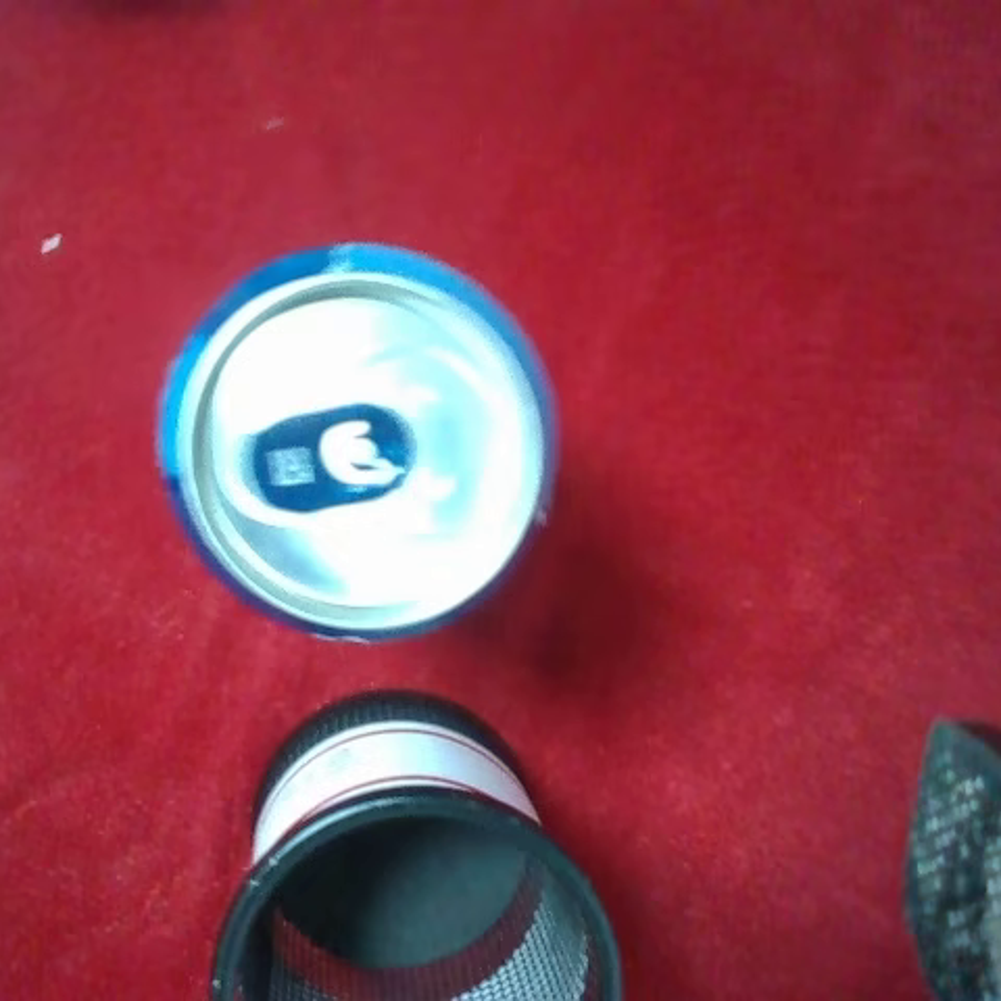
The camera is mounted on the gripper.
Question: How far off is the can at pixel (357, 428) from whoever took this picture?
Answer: 7.6 inches

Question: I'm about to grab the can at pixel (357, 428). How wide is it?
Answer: 2.4 inches

